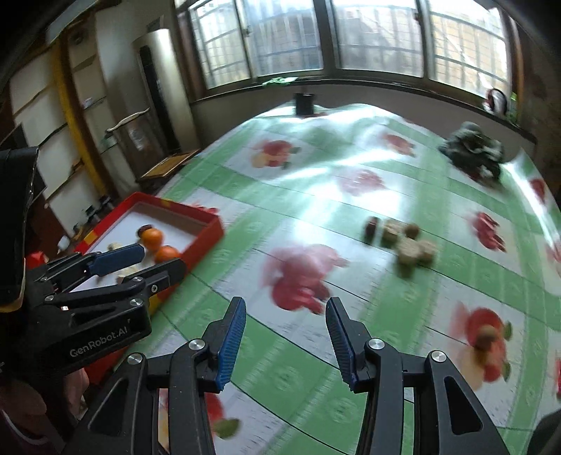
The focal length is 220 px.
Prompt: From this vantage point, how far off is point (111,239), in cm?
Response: 30.9 cm

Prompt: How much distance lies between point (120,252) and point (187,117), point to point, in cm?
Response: 200.4 cm

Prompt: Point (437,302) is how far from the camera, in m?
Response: 0.168 m

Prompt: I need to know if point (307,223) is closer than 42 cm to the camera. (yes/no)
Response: yes

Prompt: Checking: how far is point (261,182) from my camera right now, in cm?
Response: 36.3 cm

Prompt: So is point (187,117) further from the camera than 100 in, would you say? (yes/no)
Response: no

